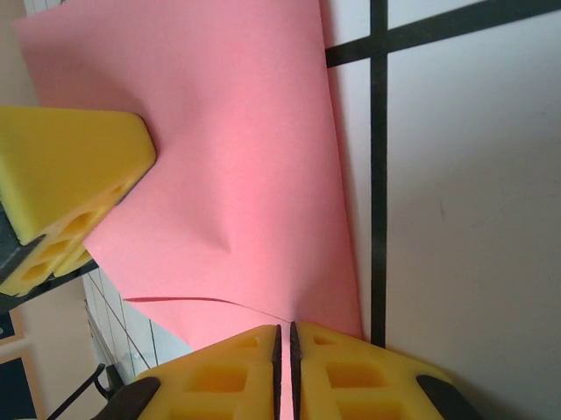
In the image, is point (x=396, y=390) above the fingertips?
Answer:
No.
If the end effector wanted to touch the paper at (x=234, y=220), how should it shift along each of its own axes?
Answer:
Left: 0.016 m, up: 0.025 m, forward: 0.022 m.
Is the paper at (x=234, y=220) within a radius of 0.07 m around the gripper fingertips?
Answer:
Yes.
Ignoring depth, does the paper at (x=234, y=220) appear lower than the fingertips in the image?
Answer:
No.
